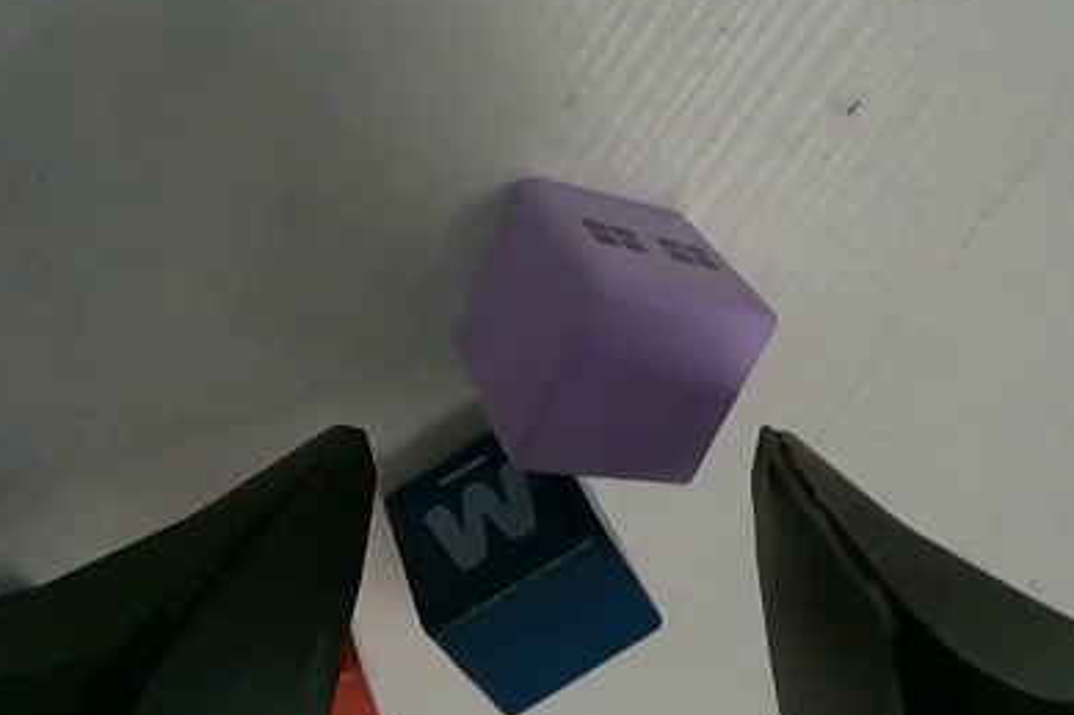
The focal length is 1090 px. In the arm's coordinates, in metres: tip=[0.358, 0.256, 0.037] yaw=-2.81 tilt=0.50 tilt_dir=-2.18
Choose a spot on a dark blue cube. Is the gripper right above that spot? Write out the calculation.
Dark blue cube: at (528, 592)
Spot straight below the gripper: (559, 451)
Offset right in the picture ~ -0.007 m
Offset up in the picture ~ -0.021 m
Picture right, in the arm's axes = (cos(yaw), sin(yaw)) = (cos(-2.81), sin(-2.81)) = (-0.946, -0.326)
Picture up, in the arm's axes = (-sin(yaw), cos(yaw)) = (0.326, -0.946)
Move = offset right * picture right + offset up * picture up = -0.007 * (-0.946, -0.326) + (-0.021) * (0.326, -0.946) = (0.000, 0.022) m
Target = tip + move = (0.358, 0.256) + (0.000, 0.022) = (0.358, 0.278) m
Length of the move = sqrt(0.000**2 + 0.022**2) = 0.022 m
Lined up (within 0.02 m)? 0.022 >= 0.02, so no
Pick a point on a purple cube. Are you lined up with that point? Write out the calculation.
Purple cube: at (614, 335)
Spot straight below the gripper: (559, 451)
Offset right in the picture ~ 0.005 m
Offset up in the picture ~ 0.023 m
Picture right, in the arm's axes = (cos(yaw), sin(yaw)) = (cos(-2.81), sin(-2.81)) = (-0.946, -0.326)
Picture up, in the arm's axes = (-sin(yaw), cos(yaw)) = (0.326, -0.946)
Move = offset right * picture right + offset up * picture up = 0.005 * (-0.946, -0.326) + 0.023 * (0.326, -0.946) = (0.003, -0.023) m
Target = tip + move = (0.358, 0.256) + (0.003, -0.023) = (0.361, 0.233) m
Length of the move = sqrt(0.003**2 + (-0.023)**2) = 0.023 m
Lined up (within 0.02 m)? 0.023 >= 0.02, so no
